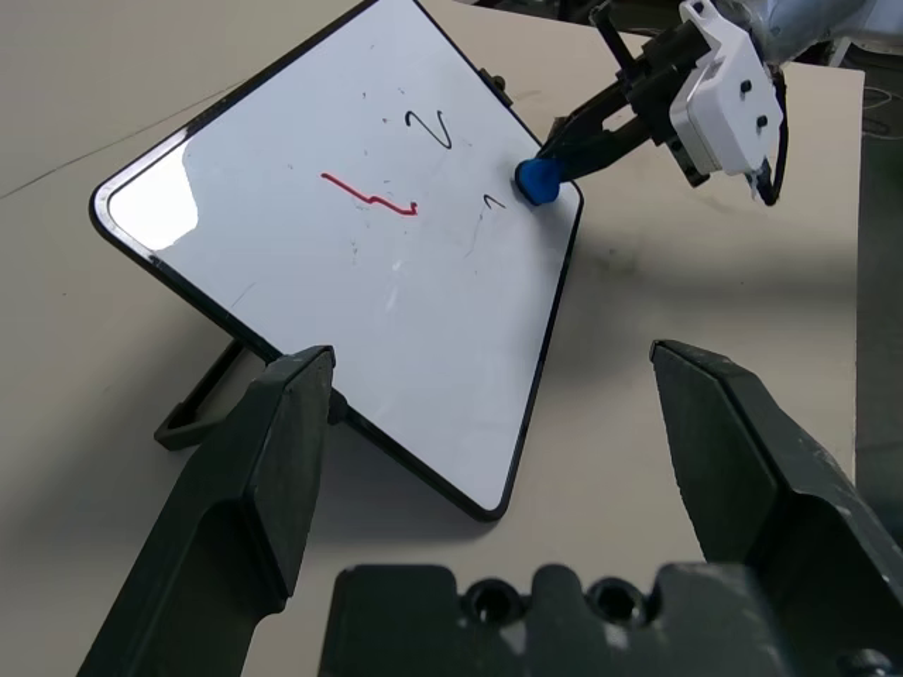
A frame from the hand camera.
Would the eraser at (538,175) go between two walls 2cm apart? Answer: No.
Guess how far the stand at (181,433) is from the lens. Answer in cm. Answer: 26.7cm.
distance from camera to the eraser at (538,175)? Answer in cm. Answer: 37.7cm.
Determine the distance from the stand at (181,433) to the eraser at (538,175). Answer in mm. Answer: 268mm.
